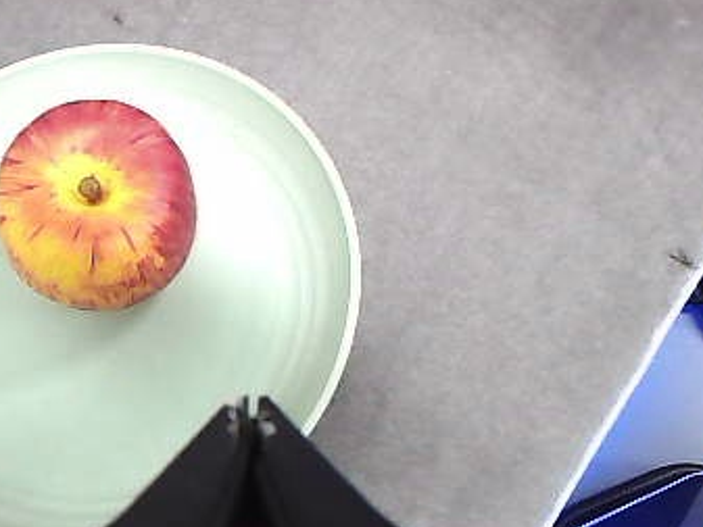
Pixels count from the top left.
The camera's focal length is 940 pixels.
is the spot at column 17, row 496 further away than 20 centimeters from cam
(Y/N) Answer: Y
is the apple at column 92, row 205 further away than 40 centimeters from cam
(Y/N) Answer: N
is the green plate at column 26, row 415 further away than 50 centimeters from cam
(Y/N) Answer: N
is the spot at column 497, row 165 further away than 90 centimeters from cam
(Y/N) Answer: N
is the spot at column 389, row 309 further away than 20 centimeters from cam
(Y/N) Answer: Y
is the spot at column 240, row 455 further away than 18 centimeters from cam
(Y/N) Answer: N
